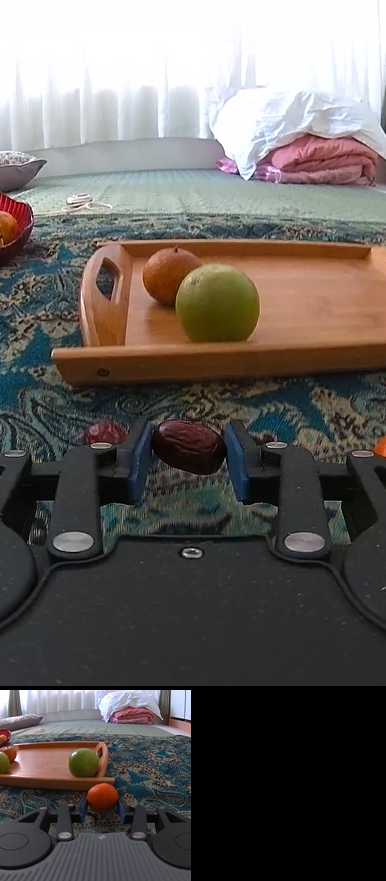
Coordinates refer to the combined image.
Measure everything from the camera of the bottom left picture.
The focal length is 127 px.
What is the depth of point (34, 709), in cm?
151.6
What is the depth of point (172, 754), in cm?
37.2
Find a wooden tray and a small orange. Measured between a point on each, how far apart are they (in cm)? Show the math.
Wooden tray: pixel (39, 779), depth ≈ 20.3 cm
Small orange: pixel (102, 798), depth ≈ 12.1 cm
Difference across the image ≈ 11.1 cm
Depth difference = 20.3 − 12.1 = 8.2 cm
Total distance = √(difference across the image² + depth difference²) = √(11.1² + 8.2²) = 13.8 cm
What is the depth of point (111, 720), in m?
1.371
